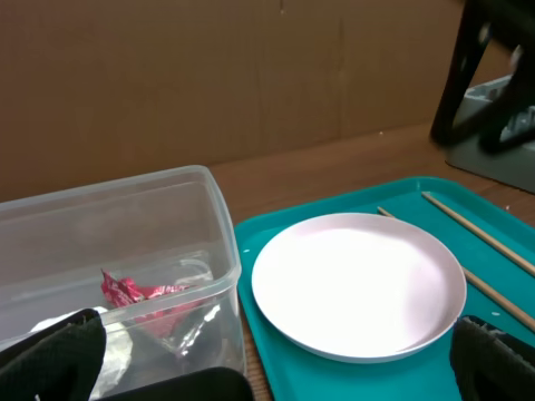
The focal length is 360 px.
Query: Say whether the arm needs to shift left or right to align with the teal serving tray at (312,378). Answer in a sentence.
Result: To line up with the teal serving tray at (312,378), the gripper must shift right.
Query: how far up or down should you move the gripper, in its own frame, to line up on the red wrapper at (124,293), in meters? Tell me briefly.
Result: Move 0.157 m down.
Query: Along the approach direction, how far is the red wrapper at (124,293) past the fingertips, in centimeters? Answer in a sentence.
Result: The forward offset of the red wrapper at (124,293) from the gripper's fingertips along the tool axis is 19.9 cm.
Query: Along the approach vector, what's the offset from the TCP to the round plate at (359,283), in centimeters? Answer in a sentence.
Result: The forward offset of the round plate at (359,283) from the gripper's fingertips along the tool axis is 20.0 cm.
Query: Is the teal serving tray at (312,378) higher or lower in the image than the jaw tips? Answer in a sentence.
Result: The teal serving tray at (312,378) is lower in the image.
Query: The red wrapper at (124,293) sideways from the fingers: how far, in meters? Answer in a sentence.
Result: The lateral shift required before the jaws line up with the red wrapper at (124,293) is 0.146 m to the left.
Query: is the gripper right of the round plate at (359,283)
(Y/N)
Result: N
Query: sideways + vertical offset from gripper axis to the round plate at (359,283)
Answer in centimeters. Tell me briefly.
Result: It's 7.6 cm to the right and 14.5 cm down.
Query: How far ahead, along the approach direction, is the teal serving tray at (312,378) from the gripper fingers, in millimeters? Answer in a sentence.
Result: The approach depth from the fingertips to the teal serving tray at (312,378) is about 111 mm.
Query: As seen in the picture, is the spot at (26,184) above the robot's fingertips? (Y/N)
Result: Y.
